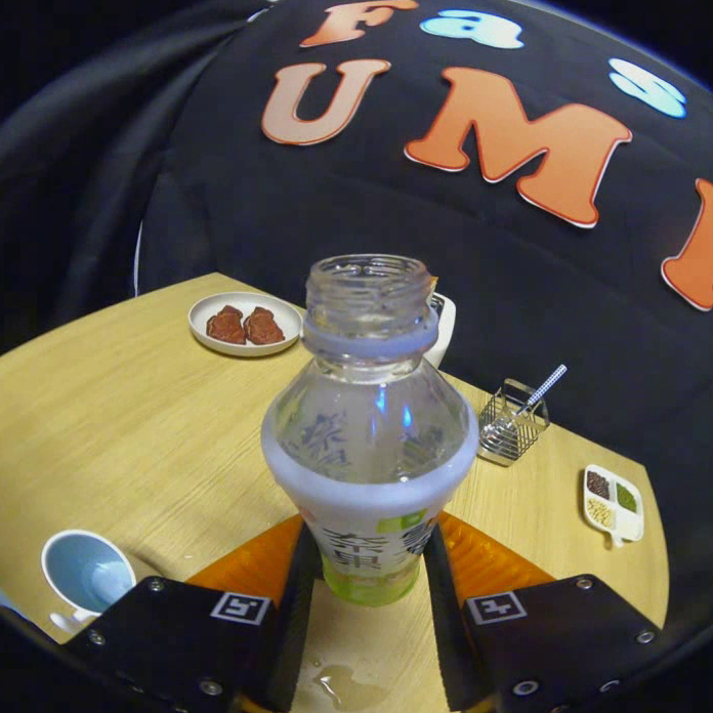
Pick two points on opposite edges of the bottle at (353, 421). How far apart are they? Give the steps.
Real span ~ 5.6 cm
Edges: (276, 397), (474, 460)
Span in pixels = sqrt((474 - 276)**2 + (460 - 397)**2) = 208 px
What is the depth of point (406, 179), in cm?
49.2
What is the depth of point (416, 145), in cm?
44.9
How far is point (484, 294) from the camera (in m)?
0.546
